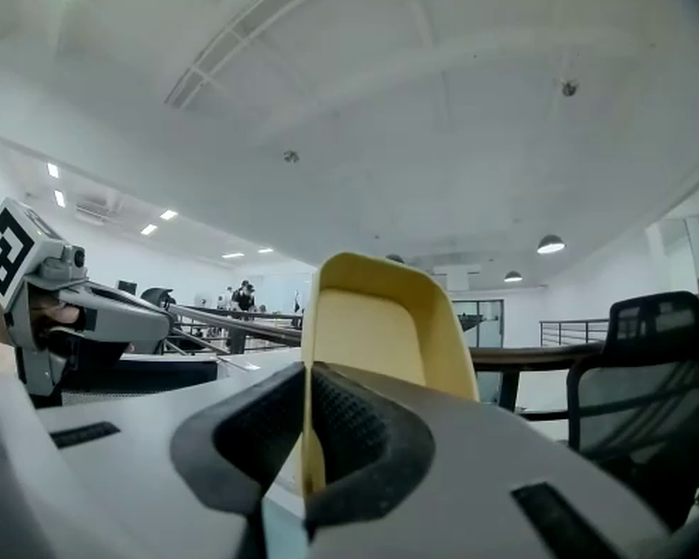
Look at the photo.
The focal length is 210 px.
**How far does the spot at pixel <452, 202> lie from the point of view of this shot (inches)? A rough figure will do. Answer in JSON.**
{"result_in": 151}

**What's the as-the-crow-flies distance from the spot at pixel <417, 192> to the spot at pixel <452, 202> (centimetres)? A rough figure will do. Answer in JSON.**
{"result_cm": 78}

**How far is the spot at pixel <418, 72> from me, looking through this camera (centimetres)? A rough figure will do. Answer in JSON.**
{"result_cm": 166}

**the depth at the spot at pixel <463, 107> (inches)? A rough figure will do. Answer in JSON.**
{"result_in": 82}

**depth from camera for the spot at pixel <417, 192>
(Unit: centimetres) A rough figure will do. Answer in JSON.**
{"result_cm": 367}

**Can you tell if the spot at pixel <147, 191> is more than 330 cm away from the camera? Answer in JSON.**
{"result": false}

